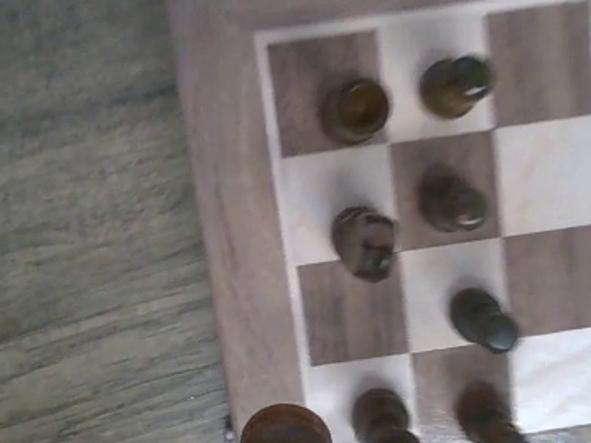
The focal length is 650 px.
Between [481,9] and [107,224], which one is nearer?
[481,9]

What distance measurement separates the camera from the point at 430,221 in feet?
0.596

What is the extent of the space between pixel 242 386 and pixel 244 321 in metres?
0.020

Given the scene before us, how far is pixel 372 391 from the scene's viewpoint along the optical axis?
0.189 meters

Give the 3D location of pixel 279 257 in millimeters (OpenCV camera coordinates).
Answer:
(-5, 11, 185)

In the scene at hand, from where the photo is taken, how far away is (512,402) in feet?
0.628

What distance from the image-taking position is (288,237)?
18.5 cm

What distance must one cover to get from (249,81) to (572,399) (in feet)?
0.439

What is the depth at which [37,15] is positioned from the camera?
0.201 metres

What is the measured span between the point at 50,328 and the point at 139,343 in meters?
0.030

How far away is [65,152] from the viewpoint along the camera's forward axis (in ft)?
0.673

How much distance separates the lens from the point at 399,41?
0.181 meters

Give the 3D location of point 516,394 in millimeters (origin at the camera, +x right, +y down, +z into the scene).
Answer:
(67, 52, 191)

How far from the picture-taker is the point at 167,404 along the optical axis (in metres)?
0.214

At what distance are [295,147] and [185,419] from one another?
0.330 feet

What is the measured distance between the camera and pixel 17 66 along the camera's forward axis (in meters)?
0.202

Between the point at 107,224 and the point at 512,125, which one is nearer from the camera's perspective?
the point at 512,125

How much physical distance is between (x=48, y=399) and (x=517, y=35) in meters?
0.184

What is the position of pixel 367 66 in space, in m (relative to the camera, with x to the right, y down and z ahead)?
(0.020, -0.042, 0.181)

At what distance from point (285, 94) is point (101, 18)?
66 mm

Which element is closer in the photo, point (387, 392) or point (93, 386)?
point (387, 392)
